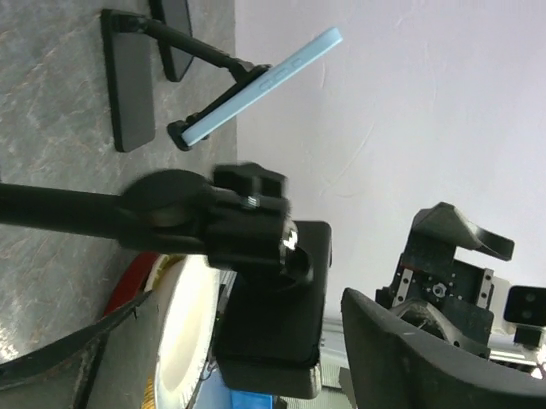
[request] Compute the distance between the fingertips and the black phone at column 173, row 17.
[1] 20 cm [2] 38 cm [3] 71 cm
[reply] [2] 38 cm
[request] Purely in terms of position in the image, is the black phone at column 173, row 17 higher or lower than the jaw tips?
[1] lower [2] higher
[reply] [2] higher
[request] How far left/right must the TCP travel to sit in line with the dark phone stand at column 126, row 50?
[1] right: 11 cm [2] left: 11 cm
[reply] [2] left: 11 cm
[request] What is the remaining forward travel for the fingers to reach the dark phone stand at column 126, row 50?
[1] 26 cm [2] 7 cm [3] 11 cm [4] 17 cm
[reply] [1] 26 cm
